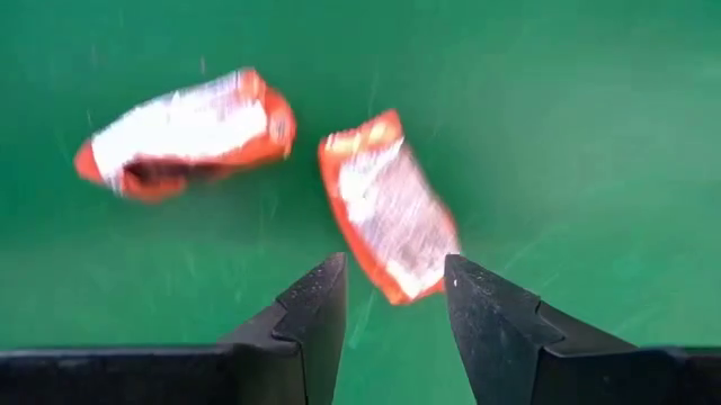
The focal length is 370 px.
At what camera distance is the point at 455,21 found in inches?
5.58

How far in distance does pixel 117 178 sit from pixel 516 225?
0.529ft

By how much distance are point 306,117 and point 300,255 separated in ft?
0.198

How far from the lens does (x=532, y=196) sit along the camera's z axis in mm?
161

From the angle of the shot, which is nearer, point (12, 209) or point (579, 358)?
point (579, 358)

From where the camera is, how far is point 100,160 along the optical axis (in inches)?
4.93

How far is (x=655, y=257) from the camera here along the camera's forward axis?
0.563 feet

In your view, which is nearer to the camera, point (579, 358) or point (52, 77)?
point (579, 358)

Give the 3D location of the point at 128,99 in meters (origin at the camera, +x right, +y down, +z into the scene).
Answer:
(-0.093, -0.042, 0.144)

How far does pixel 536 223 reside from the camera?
16.5cm

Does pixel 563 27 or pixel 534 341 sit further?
pixel 563 27

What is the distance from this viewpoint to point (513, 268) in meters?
0.170

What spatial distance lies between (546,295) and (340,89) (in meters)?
0.135

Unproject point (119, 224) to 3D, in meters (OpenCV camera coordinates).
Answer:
(-0.105, 0.008, 0.156)

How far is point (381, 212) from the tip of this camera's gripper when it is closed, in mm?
34

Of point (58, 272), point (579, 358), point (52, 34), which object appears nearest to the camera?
point (579, 358)

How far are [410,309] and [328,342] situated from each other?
0.334 feet

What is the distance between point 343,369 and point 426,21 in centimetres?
16.1

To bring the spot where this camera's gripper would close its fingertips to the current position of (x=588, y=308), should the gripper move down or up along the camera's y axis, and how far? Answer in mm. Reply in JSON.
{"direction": "down", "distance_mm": 31}

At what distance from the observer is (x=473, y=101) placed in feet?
0.492

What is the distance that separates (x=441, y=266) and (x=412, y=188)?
0.111 feet

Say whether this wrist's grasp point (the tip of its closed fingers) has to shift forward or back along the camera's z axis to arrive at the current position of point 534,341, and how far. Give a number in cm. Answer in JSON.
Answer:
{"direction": "back", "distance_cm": 4.9}

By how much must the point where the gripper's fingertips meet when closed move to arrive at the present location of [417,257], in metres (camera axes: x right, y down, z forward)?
(0.011, 0.001, 0.034)

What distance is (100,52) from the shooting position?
0.455 ft

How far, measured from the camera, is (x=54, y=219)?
0.506 feet

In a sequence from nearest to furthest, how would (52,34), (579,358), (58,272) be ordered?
(579,358) < (52,34) < (58,272)

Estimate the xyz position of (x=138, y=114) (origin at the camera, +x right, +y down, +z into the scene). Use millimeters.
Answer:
(-82, -33, 131)
